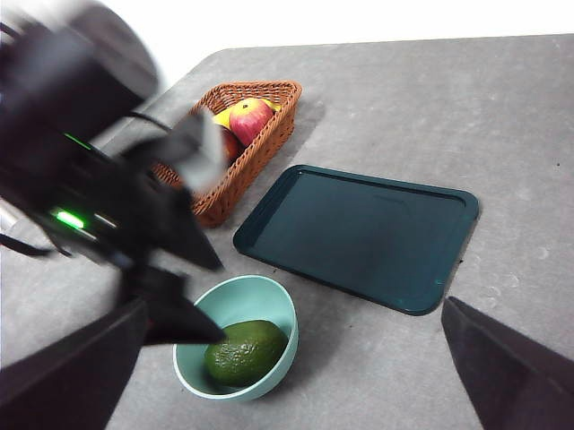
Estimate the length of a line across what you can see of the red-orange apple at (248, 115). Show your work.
Actual span: about 6.5 cm
Endpoints: (234, 134), (261, 99)
Span in pixels = sqrt((261 - 234)^2 + (134 - 99)^2) = 44 px
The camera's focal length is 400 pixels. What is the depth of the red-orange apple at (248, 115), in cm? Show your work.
Distance from the camera = focal length * actual span / span in pixels = 400 * 6.5 / 44 = 59.1 cm
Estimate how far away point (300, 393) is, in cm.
36.9
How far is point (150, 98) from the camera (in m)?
0.220
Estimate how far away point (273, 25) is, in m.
0.888
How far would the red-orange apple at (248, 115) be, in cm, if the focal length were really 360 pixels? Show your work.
Distance from the camera = focal length * actual span / span in pixels = 360 * 6.5 / 44 = 53.2 cm
